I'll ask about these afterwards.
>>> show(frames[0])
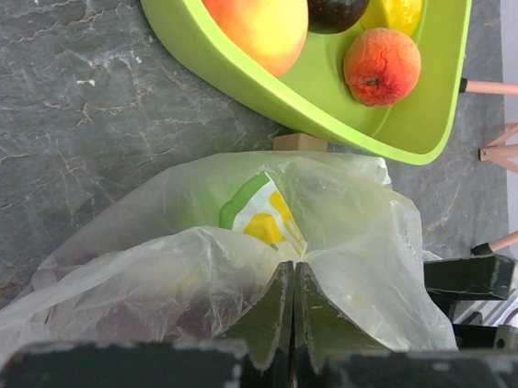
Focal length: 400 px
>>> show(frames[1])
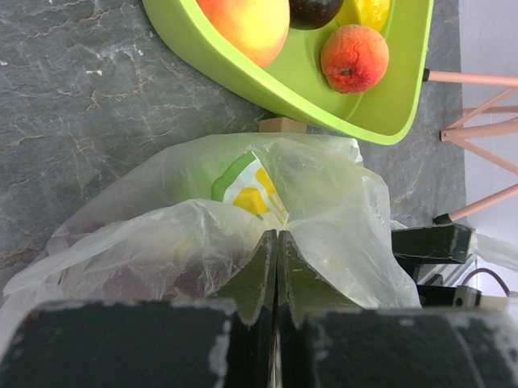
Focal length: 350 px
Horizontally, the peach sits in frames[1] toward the right.
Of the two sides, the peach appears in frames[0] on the right.
